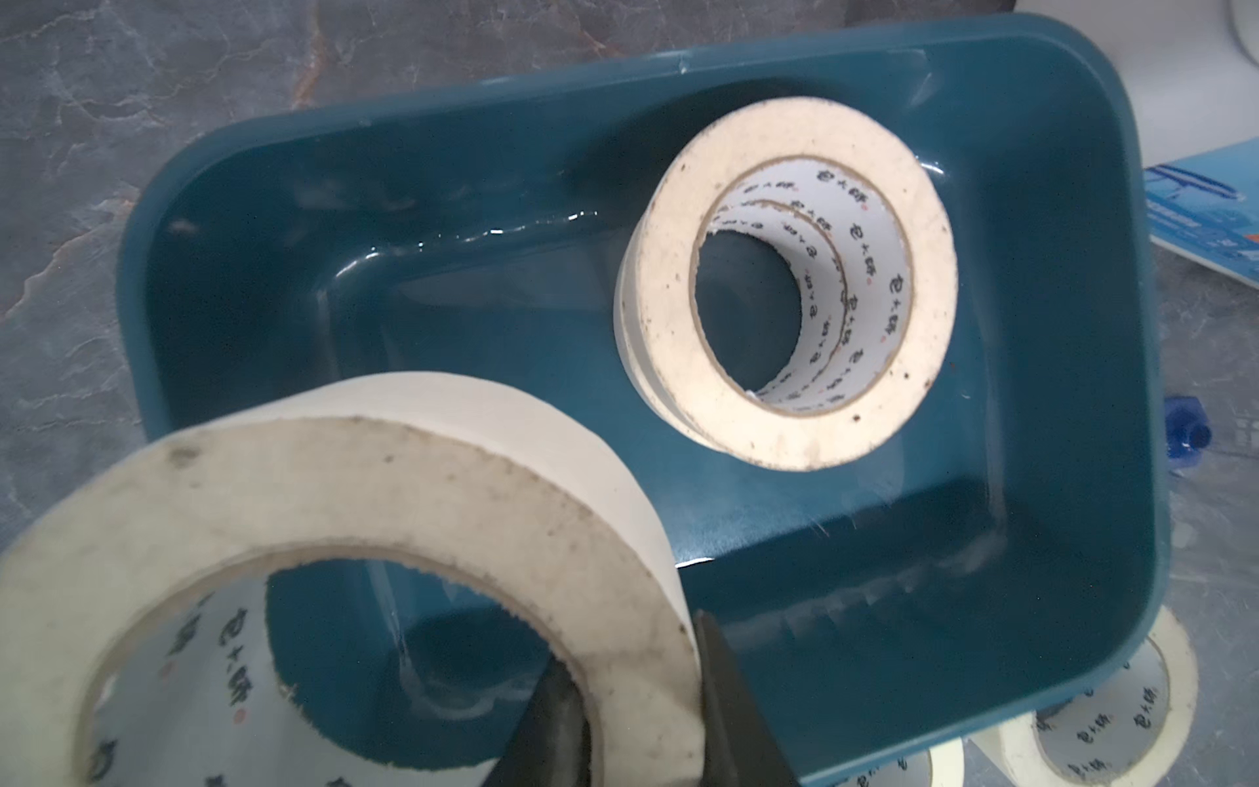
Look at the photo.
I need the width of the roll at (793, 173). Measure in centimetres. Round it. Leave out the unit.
11
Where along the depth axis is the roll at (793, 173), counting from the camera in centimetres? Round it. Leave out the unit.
15
